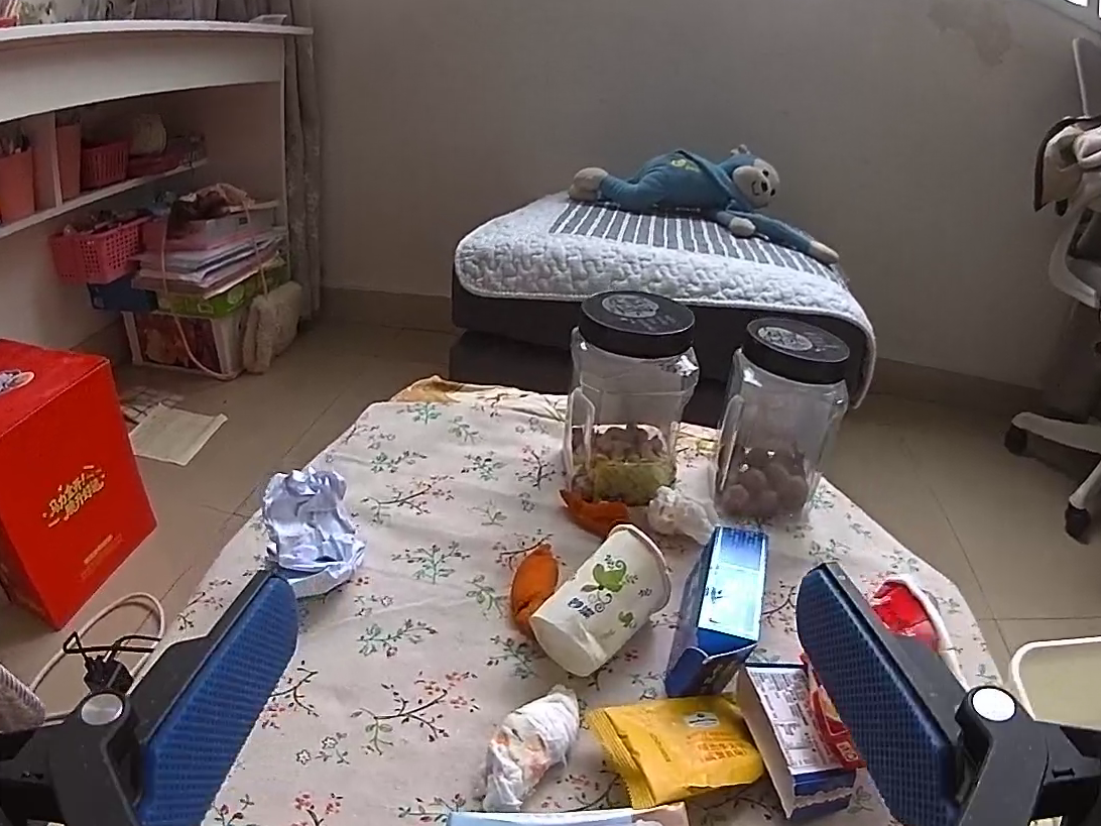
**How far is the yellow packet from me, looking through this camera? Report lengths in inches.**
11.8 inches

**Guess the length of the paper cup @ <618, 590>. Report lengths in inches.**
3.8 inches

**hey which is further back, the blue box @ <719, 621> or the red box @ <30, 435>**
the red box

